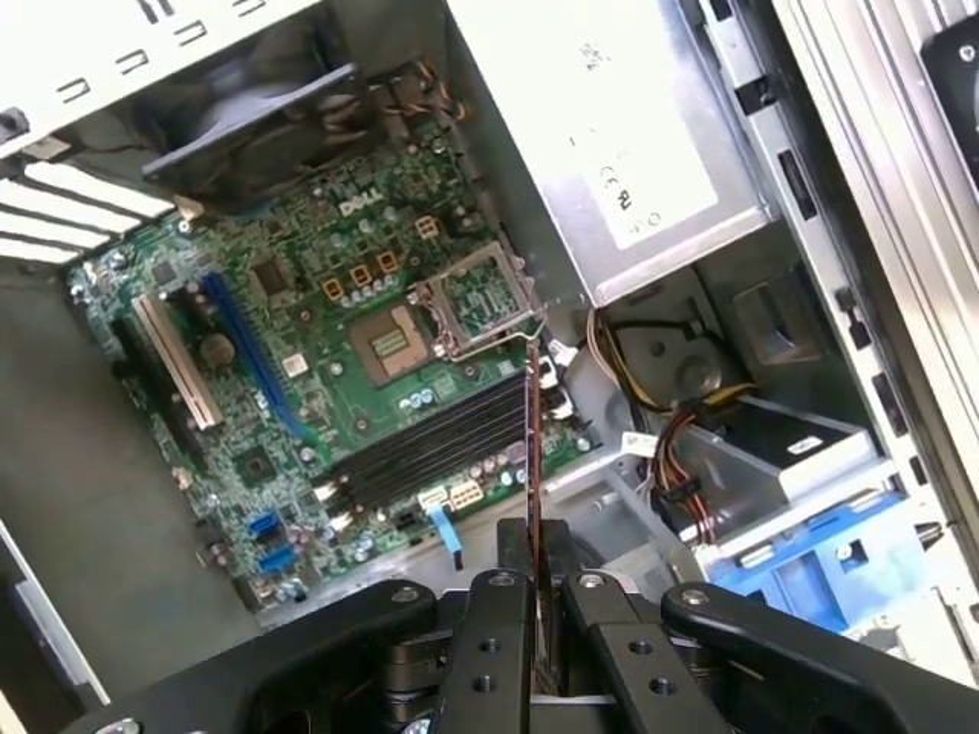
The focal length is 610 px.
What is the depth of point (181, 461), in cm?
37.5
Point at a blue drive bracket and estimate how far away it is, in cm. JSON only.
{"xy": [837, 569], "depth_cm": 23.5}
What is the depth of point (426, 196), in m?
0.365
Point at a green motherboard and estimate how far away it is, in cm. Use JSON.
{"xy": [308, 329], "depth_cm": 37.0}
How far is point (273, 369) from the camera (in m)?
0.371
